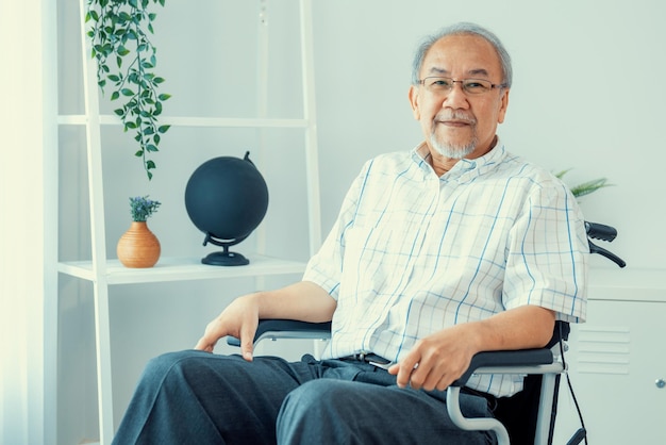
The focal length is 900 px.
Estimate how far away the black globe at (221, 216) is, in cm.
249.0
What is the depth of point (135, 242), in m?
2.480
